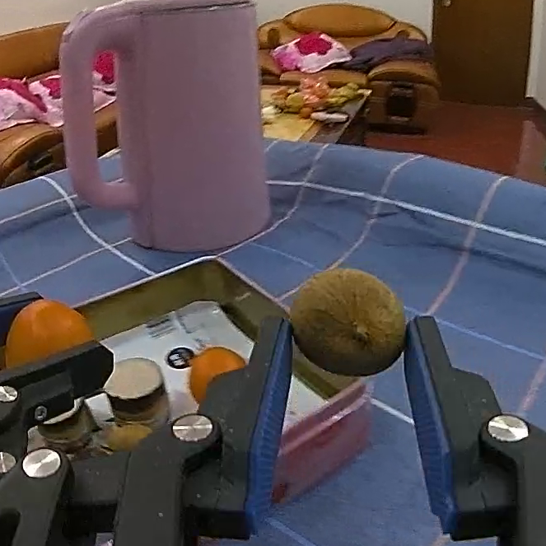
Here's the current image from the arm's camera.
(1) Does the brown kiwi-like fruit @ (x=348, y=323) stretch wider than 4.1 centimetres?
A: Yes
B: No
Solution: B
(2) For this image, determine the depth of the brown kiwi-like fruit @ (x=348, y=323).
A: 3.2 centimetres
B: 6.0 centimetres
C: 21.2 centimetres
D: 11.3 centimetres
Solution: D
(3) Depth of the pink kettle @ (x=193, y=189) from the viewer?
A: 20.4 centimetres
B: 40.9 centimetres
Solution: B
